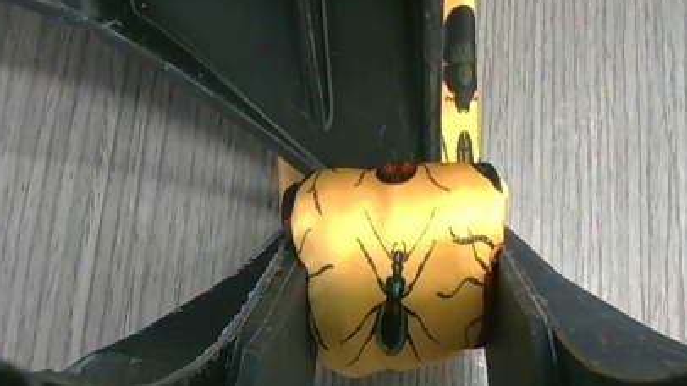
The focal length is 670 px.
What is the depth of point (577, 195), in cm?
17.0
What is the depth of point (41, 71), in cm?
15.4
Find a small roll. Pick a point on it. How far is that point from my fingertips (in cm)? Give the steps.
Where the fingertips would meet: at (399, 237), depth ≈ 14.9 cm
Small roll: at (400, 241), depth ≈ 11.7 cm
Ahead = object depth - fingertip depth = 11.7 - 14.9 = -3.2 cm
Right of the fingertips ≈ 0.1 cm
Down from the fingertips ≈ -0.3 cm
Total distance = √(ahead² + right² + down²) = √((-3.2)² + 0.1² + (-0.3)²) = 3.2 cm
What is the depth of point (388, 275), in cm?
11.7
